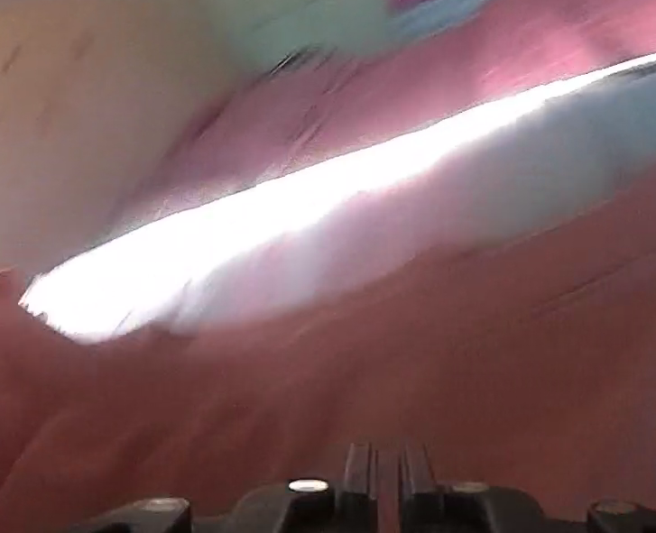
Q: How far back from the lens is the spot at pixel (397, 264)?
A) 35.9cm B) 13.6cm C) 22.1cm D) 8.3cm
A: A)
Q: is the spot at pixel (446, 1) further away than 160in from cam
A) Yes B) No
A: B)
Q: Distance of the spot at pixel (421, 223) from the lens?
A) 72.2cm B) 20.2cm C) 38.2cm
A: C)
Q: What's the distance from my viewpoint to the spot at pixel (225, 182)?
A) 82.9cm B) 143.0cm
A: B)
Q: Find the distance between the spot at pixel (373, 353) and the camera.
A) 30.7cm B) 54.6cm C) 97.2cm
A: A)
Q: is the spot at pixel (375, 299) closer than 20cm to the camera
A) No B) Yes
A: A)
